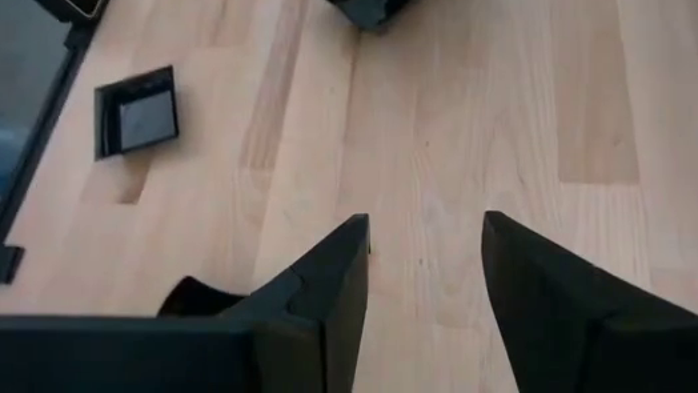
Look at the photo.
**Question:** Please report the distance between the lens and the small glossy black square plate at [136, 100].
**Answer:** Roughly 31.9 centimetres.

**Question:** What width must the gripper clear to close on the small glossy black square plate at [136, 100]?
**Answer:** It's about 5.9 centimetres across.

